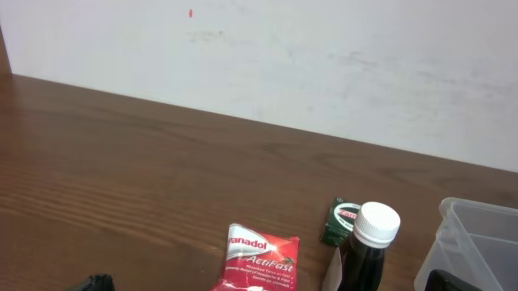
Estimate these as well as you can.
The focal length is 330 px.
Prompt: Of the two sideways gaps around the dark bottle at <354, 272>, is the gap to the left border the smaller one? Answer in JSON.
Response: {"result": "no"}

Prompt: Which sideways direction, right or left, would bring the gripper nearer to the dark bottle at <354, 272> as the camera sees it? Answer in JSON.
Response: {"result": "right"}

